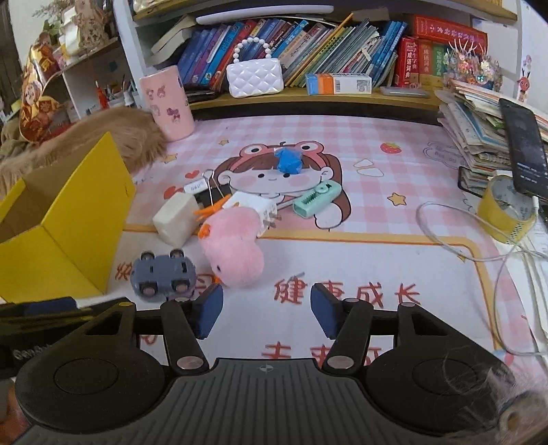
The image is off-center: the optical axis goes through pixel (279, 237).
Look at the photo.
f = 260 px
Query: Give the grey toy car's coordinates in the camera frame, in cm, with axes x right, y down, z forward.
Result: (-8.8, 4.0, 21.0)
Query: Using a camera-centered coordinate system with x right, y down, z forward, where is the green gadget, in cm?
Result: (6.0, -3.4, 29.3)
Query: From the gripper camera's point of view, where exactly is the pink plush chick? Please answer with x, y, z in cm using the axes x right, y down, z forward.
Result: (-2.5, 1.9, 21.7)
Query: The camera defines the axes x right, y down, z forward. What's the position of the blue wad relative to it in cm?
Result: (3.4, -9.3, 34.7)
